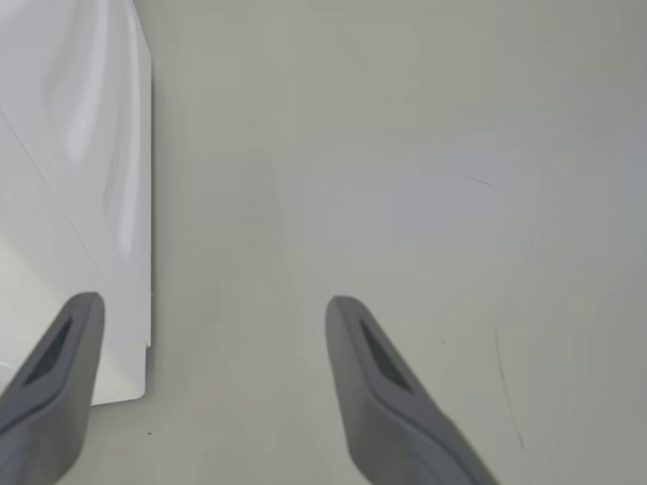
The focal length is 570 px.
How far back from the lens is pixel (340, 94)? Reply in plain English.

Pixel (340, 94) sits 55.6 cm from the camera.

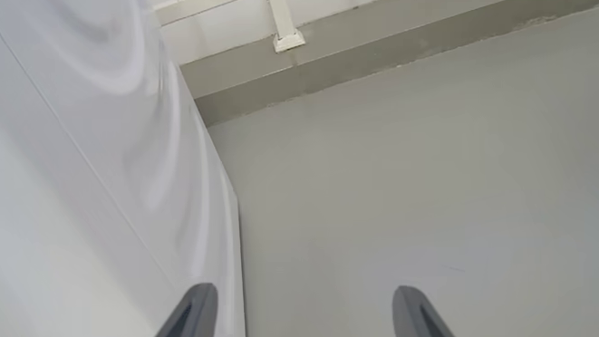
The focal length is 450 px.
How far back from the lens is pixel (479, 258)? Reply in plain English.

Pixel (479, 258) sits 53.8 cm from the camera.

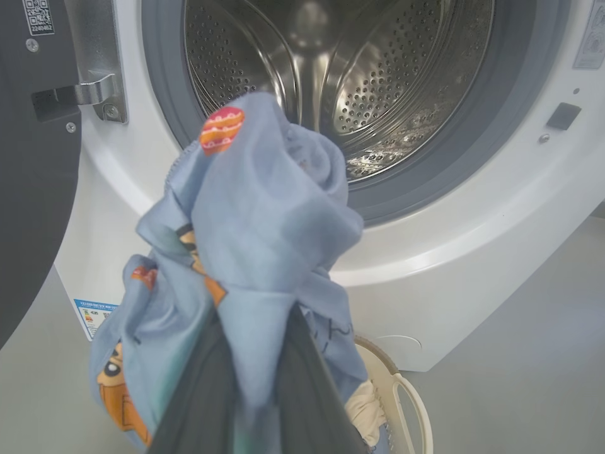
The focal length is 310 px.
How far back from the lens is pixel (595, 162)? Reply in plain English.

Pixel (595, 162) sits 30.4 cm from the camera.

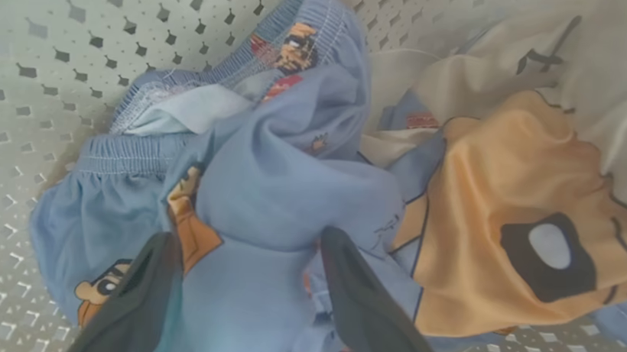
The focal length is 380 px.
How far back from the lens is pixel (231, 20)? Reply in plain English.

Pixel (231, 20) sits 12.2 cm from the camera.

